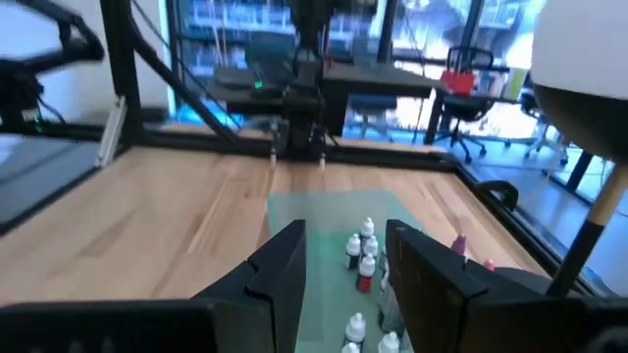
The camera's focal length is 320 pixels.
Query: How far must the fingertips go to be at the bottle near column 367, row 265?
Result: 27.6cm.
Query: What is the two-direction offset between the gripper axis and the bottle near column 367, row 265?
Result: 4.5cm to the right, then 16.8cm down.
